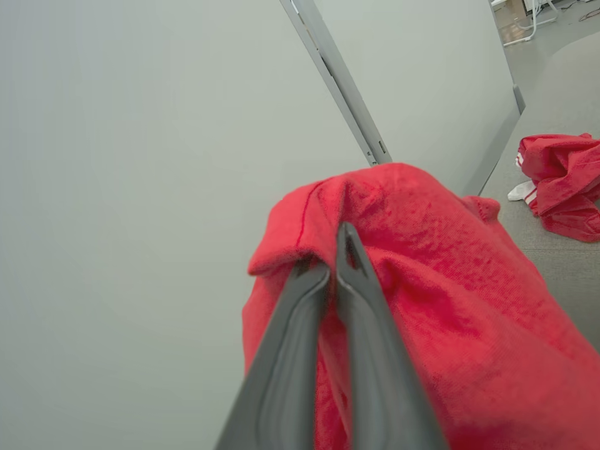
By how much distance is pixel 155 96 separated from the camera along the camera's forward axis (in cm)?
45.5

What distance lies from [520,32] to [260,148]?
11.590 feet

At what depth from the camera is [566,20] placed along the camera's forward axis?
238.0 cm

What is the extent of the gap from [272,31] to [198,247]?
427 mm

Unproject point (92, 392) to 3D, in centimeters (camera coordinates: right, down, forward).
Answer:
(-27.9, 22.6, 42.3)

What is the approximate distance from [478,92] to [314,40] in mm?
752

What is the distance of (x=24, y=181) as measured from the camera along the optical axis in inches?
14.67

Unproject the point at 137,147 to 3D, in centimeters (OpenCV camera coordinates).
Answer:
(-23.2, -11.1, 44.4)

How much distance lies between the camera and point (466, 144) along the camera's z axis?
99.1 centimetres

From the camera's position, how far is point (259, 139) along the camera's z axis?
559mm

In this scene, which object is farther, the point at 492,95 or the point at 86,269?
the point at 492,95

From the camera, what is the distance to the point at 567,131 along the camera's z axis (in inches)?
22.99

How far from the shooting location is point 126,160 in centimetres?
43.6

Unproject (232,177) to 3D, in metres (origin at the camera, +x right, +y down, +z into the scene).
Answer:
(-0.115, -0.083, 0.531)

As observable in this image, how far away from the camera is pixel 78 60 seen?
0.395 meters

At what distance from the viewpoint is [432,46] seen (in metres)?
0.869

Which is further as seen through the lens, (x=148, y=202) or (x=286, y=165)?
(x=286, y=165)

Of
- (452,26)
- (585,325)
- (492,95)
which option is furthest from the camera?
(492,95)

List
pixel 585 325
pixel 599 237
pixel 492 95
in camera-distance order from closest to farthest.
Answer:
pixel 599 237 < pixel 585 325 < pixel 492 95

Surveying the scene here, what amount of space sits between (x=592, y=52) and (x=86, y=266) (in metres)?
1.363

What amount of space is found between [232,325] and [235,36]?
1.652ft

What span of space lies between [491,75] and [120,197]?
1.315 metres

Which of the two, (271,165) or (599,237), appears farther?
(271,165)
